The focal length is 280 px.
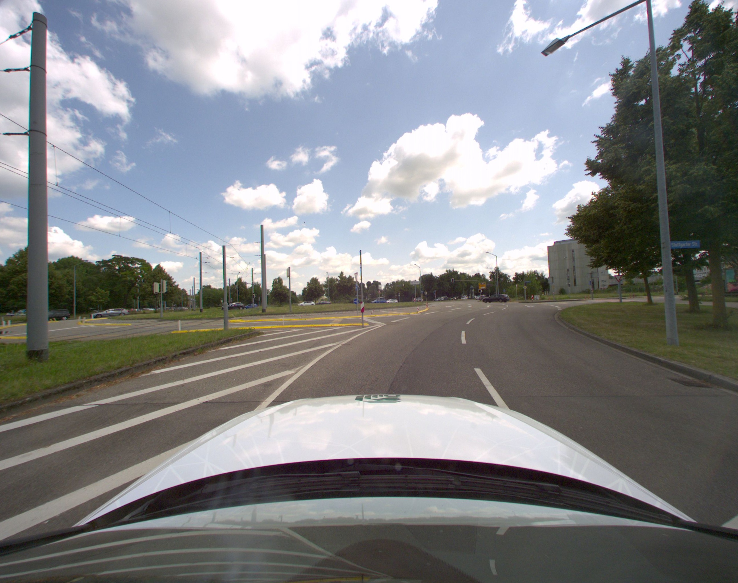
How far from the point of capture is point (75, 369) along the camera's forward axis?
5324 millimetres

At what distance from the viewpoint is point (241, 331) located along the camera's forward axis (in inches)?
434

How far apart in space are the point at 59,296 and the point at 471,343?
69.1m

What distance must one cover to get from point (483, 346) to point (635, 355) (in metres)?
3.45

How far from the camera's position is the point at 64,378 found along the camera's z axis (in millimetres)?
4644

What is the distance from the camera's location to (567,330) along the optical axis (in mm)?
11184

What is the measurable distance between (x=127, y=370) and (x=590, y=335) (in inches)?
512

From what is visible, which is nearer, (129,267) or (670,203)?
(670,203)

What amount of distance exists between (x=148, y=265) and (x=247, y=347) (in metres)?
79.2

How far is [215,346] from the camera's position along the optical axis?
8.46 metres

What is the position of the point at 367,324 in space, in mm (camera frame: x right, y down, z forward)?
(-345, 1805, 14508)

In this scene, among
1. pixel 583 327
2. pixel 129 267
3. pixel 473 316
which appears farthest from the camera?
pixel 129 267

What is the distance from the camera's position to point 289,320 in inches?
723

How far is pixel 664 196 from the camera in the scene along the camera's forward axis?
745cm

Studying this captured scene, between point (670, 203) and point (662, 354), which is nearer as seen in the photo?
point (662, 354)

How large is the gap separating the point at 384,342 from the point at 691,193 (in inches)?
407

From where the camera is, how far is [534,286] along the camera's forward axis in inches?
2303

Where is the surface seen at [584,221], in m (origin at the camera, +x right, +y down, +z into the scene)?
(9.57, -3.09, 12.55)

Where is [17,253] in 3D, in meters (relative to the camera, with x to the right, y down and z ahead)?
(-56.57, -5.70, 43.82)

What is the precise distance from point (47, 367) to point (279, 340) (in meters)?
5.31

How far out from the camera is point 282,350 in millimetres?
8019

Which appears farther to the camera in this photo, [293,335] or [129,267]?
[129,267]

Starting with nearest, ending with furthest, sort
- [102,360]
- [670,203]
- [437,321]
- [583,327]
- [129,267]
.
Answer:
1. [102,360]
2. [670,203]
3. [583,327]
4. [437,321]
5. [129,267]
